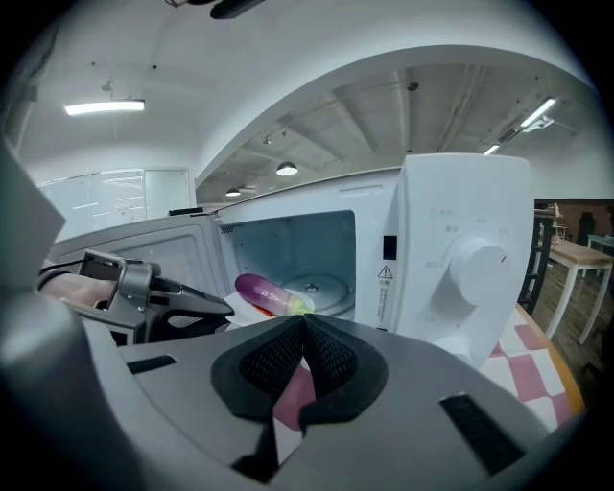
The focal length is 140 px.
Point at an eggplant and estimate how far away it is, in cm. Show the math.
Location: (269, 292)
Opposite edges: (265, 310), (279, 285)
Size in the image = sqrt((279 - 265)^2 + (310 - 285)^2) = 29 px
True size ≈ 4.2 cm
Depth = focal length * true size / size in the image = 140 * 4.2 / 29 = 20.3 cm
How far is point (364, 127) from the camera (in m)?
3.137
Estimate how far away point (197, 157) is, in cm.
241.1
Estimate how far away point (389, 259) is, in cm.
12.1
